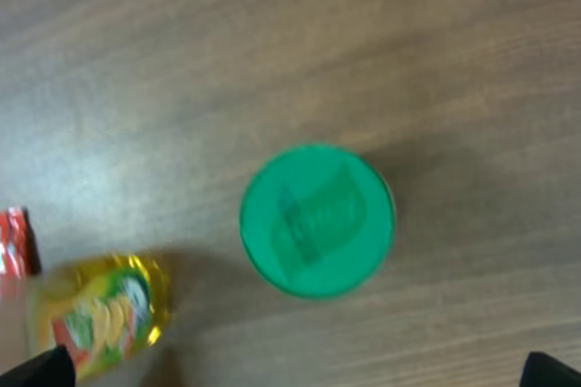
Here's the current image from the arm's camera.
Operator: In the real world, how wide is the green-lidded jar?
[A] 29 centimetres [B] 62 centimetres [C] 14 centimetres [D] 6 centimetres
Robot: D
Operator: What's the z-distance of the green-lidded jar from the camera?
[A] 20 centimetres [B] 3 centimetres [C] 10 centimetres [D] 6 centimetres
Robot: A
